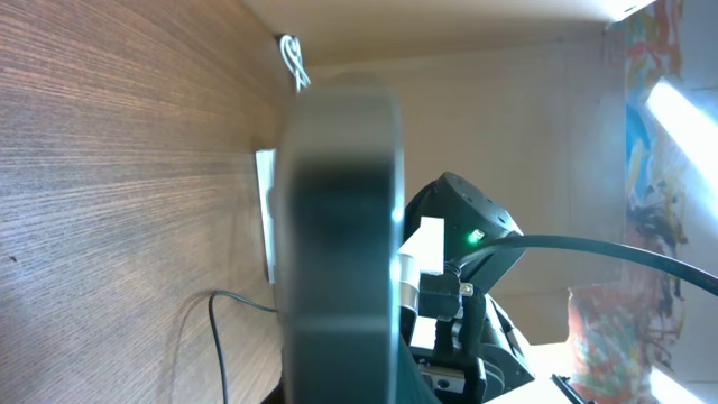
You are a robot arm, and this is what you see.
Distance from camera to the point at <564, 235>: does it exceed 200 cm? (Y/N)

N

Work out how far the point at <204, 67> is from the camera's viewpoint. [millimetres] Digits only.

391

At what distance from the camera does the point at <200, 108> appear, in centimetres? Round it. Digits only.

38

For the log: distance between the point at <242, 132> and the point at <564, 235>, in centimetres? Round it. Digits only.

84

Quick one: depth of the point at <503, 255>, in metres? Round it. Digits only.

0.23

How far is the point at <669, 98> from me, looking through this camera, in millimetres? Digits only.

2067

